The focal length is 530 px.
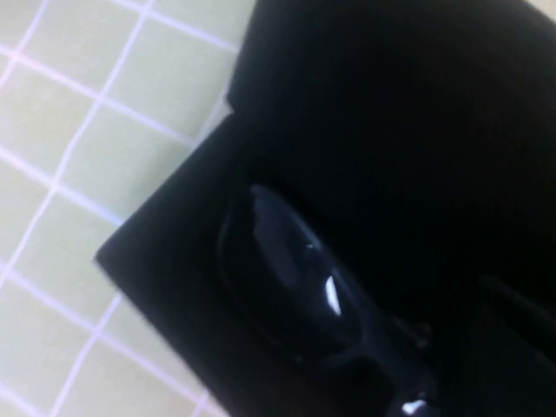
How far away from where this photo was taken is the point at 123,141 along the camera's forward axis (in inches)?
8.93

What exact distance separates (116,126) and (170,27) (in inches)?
1.94

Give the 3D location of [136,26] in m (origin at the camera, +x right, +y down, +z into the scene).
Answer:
(-0.062, -0.086, 0.237)

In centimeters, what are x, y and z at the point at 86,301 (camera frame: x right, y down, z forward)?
(-7.8, 3.4, 21.9)

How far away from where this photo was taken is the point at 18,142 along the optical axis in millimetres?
242

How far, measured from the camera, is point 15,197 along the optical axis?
240 mm

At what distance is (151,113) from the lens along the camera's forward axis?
227mm

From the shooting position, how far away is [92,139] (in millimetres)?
231

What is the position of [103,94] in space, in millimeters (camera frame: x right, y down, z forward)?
(-76, -55, 233)

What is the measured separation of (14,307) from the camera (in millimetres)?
230

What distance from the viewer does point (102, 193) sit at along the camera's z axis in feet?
0.740

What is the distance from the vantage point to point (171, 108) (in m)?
0.225

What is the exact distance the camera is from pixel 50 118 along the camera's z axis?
0.238 metres
